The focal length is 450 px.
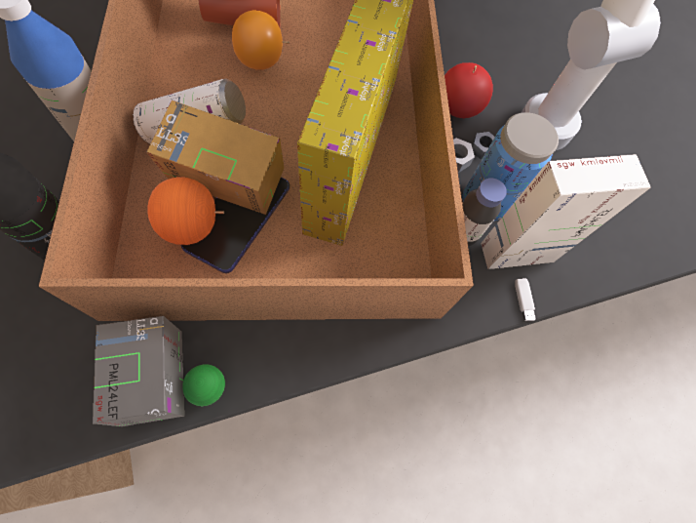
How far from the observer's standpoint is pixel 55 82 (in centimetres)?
47.9

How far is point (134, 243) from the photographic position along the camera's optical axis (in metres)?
0.549

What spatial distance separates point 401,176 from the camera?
2.014ft

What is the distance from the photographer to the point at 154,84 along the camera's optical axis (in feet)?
2.111

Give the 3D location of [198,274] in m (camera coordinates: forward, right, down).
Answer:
(0.540, -0.181, 0.016)

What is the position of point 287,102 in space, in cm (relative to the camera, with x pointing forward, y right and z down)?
(64.8, -8.8, -22.9)

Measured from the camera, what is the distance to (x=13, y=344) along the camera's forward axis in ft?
1.630

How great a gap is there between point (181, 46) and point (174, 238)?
0.350 m

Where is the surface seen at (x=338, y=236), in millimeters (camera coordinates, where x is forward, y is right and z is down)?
(545, -12, -31)

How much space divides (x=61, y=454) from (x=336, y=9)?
2.355 ft

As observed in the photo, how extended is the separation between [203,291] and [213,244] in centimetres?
13.3

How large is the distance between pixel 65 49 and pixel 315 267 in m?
0.352

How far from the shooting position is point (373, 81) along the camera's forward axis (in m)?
0.430

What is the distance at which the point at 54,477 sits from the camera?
777 mm

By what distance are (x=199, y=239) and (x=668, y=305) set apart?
1460mm

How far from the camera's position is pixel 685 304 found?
1.383m

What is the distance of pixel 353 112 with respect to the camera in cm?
41.4

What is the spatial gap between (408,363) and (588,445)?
529 millimetres
